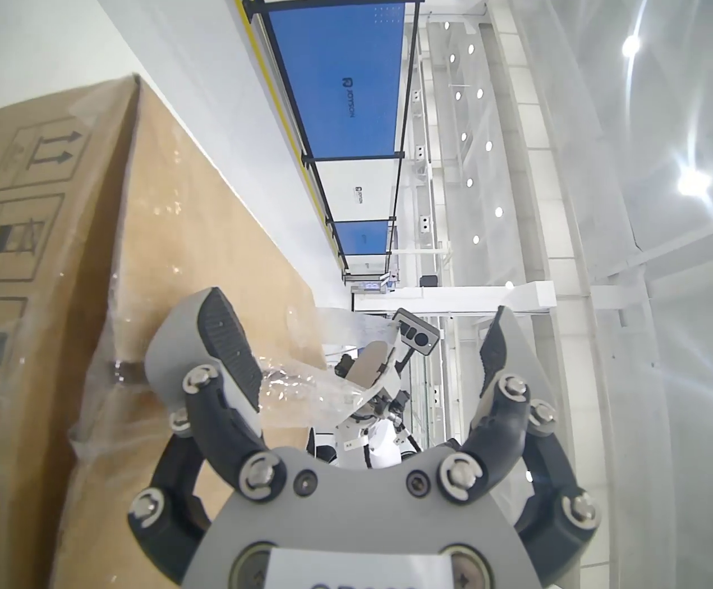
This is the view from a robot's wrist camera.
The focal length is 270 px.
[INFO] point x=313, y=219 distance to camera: 3.74 m
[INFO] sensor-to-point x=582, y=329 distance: 4.32 m
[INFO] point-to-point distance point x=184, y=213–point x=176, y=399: 0.09 m
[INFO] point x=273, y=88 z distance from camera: 2.24 m
